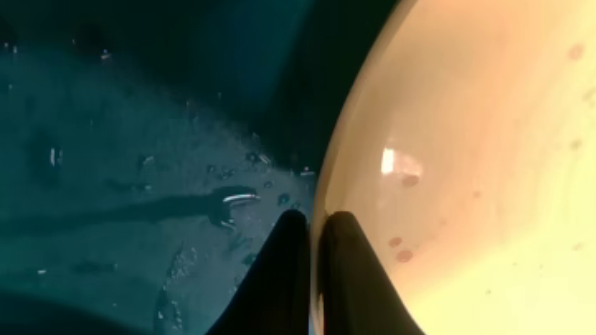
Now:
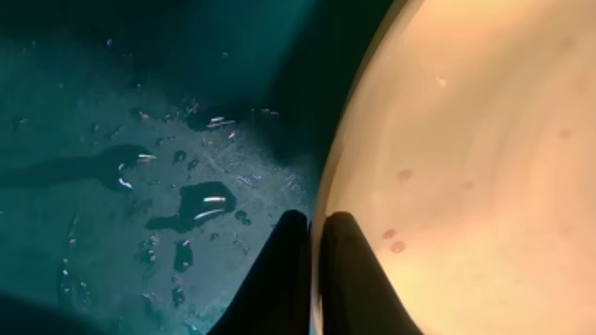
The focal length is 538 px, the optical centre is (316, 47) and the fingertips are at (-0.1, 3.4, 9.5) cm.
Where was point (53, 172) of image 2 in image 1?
[167, 208]
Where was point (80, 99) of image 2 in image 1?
[202, 143]
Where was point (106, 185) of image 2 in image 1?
[213, 222]
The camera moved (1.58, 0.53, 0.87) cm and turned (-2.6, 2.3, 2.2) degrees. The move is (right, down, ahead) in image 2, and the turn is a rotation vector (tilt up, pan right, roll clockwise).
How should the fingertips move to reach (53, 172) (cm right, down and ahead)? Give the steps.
In image 1: (167, 208)
Lens distortion: small
Without the rotation = (167, 208) rotated by (2.6, -2.3, -2.2) degrees = (151, 189)
Shift in x = 151 − 53 = 98 px
Pixels from centre = 151 − 316 = -165 px
Depth = (focal length × move right − pixels from centre × move ahead) ÷ shift = (538 × 1.58 − (-165) × 0.87) ÷ 98 = (850.04 − (-143.55)) ÷ 98 = 993.59 ÷ 98 = 10.1 cm
Right of the camera = (x − centre x) × depth ÷ focal length = (53 − 316) × 10.1 ÷ 538 = -4.9 cm
Down from the camera = (y − centre y) × depth ÷ focal length = (172 − 47) × 10.1 ÷ 538 = 2.3 cm
Offset = (right, down, depth) − fingertips = (-4.9, 2.3, 10.1) − (-0.1, 3.4, 9.5) = (-4.8, -1.1, 0.6) cm
Would closing now pinch that exact spot? maybe
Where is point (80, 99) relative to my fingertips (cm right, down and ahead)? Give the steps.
In image 1: (202, 143)
Lens distortion: small
Without the rotation = (202, 143) rotated by (2.6, -2.3, -2.2) degrees = (183, 123)
Shift in x = 183 − 80 = 103 px
Pixels from centre = 183 − 316 = -133 px
Depth = (focal length × move right − pixels from centre × move ahead) ÷ shift = (538 × 1.58 − (-133) × 0.87) ÷ 103 = (850.04 − (-115.71)) ÷ 103 = 965.75 ÷ 103 = 9.4 cm
Right of the camera = (x − centre x) × depth ÷ focal length = (80 − 316) × 9.4 ÷ 538 = -4.1 cm
Down from the camera = (y − centre y) × depth ÷ focal length = (99 − 47) × 9.4 ÷ 538 = 0.9 cm
Offset = (right, down, depth) − fingertips = (-4.1, 0.9, 9.4) − (-0.1, 3.4, 9.5) = (-4.0, -2.5, -0.1) cm
Would closing now pinch that exact spot? no
